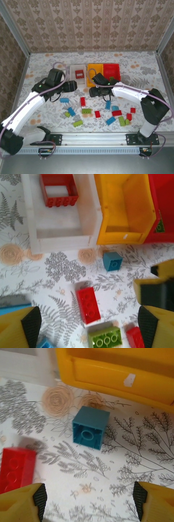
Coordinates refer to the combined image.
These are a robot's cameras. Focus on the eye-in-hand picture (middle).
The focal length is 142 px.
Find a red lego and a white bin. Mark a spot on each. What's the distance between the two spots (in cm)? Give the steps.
Red lego: at (88, 304), depth ≈ 26.8 cm
White bin: at (64, 242), depth ≈ 24.9 cm
Difference in the image plane ≈ 12.4 cm
Depth difference = 26.8 − 24.9 = 1.9 cm
Distance = √(difference in the image plane² + depth difference²) = √(12.4² + 1.9²) = 12.5 cm
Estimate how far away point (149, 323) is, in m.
0.078
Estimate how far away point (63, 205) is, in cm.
30.2
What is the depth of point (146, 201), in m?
0.296
